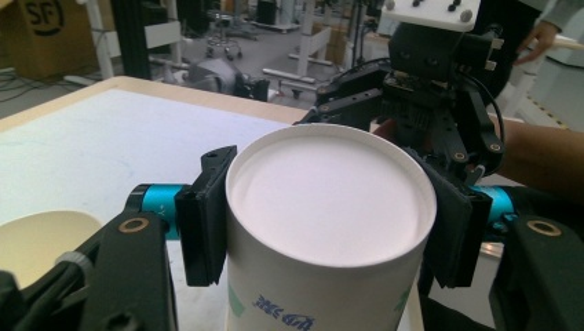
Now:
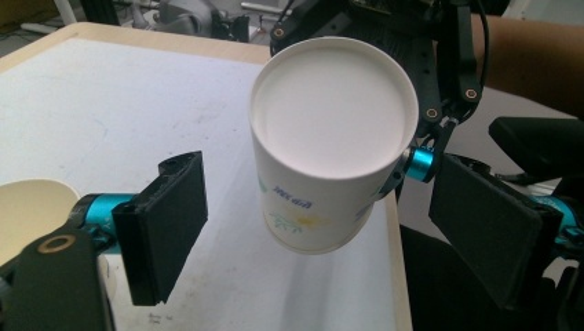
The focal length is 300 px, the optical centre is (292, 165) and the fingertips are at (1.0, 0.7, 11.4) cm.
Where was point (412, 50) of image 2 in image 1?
[434, 116]
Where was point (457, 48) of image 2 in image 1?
[476, 116]
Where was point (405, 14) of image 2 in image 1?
[425, 91]
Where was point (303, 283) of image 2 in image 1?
out of view
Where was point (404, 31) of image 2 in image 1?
[425, 103]
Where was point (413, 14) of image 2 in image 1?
[432, 92]
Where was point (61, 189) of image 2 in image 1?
[86, 220]
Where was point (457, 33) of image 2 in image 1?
[473, 107]
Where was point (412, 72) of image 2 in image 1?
[437, 131]
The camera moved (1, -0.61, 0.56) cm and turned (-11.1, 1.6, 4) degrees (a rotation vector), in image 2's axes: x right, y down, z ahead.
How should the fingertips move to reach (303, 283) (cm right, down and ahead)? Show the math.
Same point in image 1: out of view, so can't triangulate
Estimated depth ≈ 22.4 cm
Right of the camera = (x - centre x) · depth / focal length = (303 - 292) · 22.4 / 300 = 0.8 cm
Down from the camera = (y - centre y) · depth / focal length = (283 - 165) · 22.4 / 300 = 8.8 cm
Offset = (right, down, depth) - fingertips = (0.8, 8.8, 22.4) - (1.0, 0.7, 11.4) = (-0.2, 8.1, 11.0) cm
Between the fingers? no
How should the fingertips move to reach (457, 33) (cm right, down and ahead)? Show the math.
Same point in image 1: (473, 107)
Lens distortion: small
Without the rotation = (473, 107) rotated by (11.1, -1.6, -4) degrees = (466, 32)
Parallax in x = 466 - 457 = 9 px, too small to triangulate
Estimated depth ≈ 15.2 cm
Right of the camera = (x - centre x) · depth / focal length = (457 - 292) · 15.2 / 300 = 8.4 cm
Down from the camera = (y - centre y) · depth / focal length = (33 - 165) · 15.2 / 300 = -6.7 cm
Offset = (right, down, depth) - fingertips = (8.4, -6.7, 15.2) - (1.0, 0.7, 11.4) = (7.4, -7.4, 3.8) cm
Between the fingers? no
